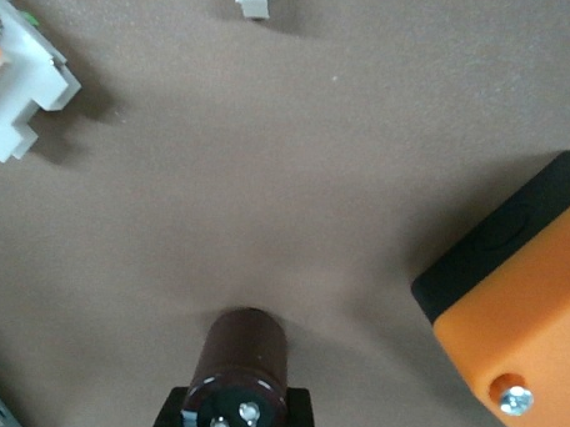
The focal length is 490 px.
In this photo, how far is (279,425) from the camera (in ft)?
0.418

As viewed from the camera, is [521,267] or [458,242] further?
[458,242]

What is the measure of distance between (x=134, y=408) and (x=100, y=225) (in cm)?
7.4

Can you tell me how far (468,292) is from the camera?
13.6 cm

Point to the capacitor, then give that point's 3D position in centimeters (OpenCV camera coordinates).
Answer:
(236, 386), at (-1.3, 4.6, 12.6)

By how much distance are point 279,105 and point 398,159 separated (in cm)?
4.2

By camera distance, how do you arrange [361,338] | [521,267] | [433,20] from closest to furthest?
[521,267] < [433,20] < [361,338]

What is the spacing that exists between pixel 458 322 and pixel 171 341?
101 millimetres

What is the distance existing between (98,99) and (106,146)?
15 mm

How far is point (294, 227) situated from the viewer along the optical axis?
0.542 feet

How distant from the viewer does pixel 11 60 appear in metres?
0.131

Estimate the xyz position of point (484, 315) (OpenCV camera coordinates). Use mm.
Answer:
(50, 26, 122)

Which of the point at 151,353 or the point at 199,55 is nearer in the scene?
the point at 199,55

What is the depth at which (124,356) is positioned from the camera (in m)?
0.176

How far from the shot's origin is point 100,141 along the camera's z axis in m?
0.159

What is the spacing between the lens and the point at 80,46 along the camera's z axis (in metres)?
0.152

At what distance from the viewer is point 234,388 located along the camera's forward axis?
12.6 cm

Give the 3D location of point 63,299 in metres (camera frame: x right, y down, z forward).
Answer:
(-0.080, 0.031, 0.171)
